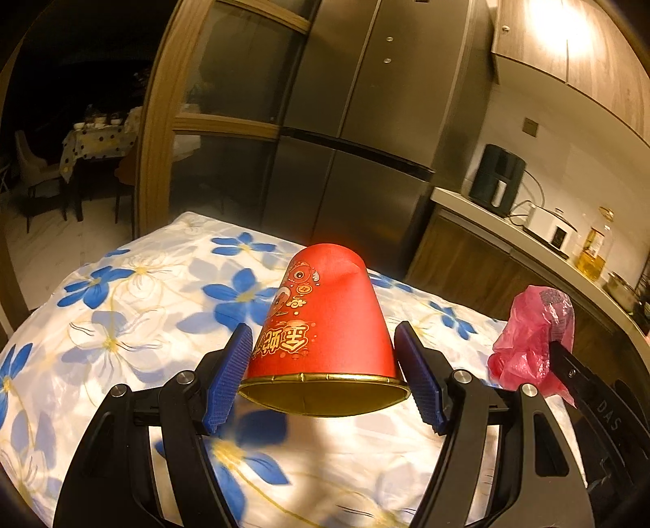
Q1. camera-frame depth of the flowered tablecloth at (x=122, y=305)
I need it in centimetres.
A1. 18.8 cm

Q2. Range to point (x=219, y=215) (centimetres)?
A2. 114.9 cm

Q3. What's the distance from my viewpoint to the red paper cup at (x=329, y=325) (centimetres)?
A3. 10.1 cm

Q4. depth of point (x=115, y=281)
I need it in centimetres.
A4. 21.0 cm

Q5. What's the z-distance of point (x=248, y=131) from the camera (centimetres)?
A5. 96.1 cm

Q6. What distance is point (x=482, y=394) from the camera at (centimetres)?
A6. 5.9 cm

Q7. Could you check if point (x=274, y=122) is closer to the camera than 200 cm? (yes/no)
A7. Yes

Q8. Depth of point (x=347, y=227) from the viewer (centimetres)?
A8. 90.8 cm

